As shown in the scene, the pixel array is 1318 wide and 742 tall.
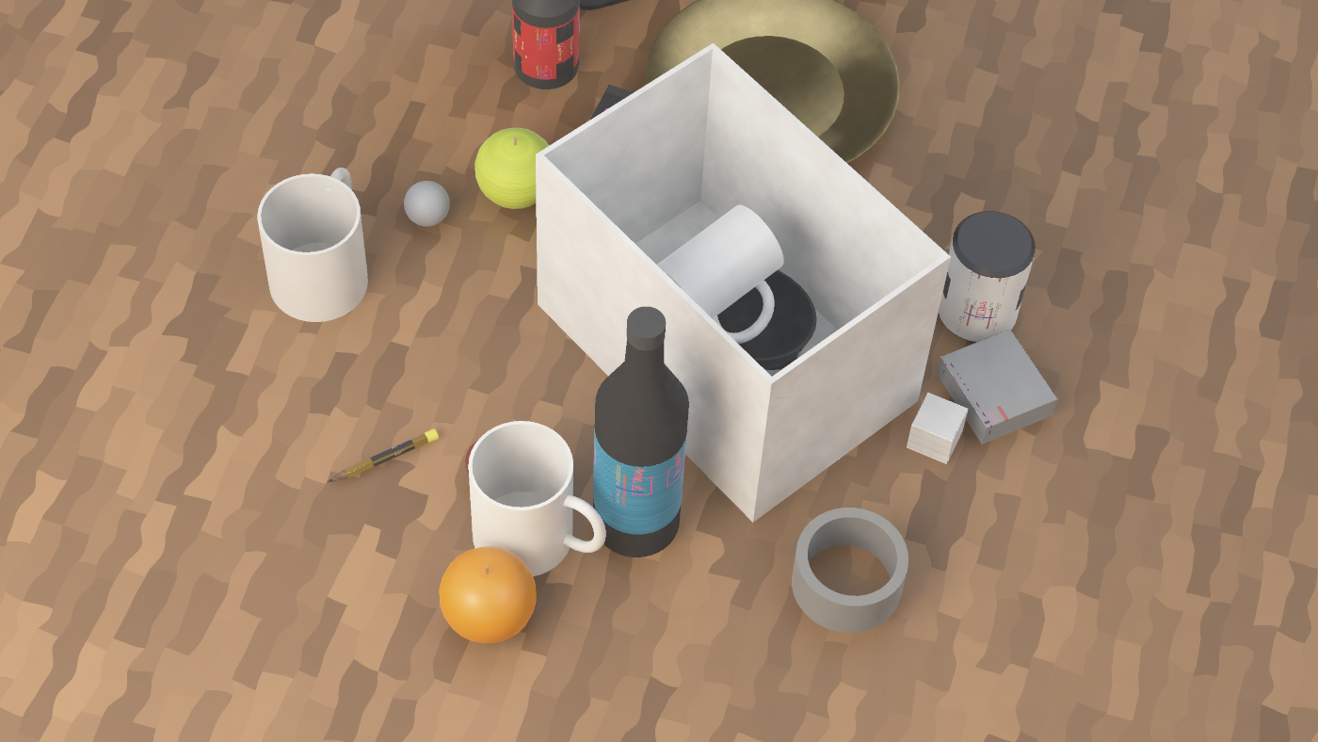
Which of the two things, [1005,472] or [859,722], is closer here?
[859,722]

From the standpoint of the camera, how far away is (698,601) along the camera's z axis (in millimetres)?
2052

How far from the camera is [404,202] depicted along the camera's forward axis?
2.246m

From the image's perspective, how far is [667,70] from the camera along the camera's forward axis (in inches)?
92.93

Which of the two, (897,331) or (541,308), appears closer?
(897,331)

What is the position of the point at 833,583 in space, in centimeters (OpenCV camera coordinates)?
(15.0, 18.3, 206.6)

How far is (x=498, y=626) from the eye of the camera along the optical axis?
1.975 m

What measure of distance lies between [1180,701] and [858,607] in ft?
0.928

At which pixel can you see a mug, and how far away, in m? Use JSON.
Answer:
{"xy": [728, 266], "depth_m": 2.065}

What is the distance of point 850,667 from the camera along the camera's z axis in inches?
79.61

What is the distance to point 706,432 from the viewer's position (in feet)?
6.791

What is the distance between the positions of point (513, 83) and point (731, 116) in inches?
12.01

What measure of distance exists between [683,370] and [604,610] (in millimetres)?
215

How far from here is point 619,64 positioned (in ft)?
7.818

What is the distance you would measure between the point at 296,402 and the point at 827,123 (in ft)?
1.943

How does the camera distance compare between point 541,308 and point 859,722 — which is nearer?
point 859,722

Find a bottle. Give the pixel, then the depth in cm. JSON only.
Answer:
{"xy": [640, 443], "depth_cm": 192.0}

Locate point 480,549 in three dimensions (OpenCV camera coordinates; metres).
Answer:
(-0.148, 0.148, 1.998)

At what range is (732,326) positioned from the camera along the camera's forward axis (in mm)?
2176
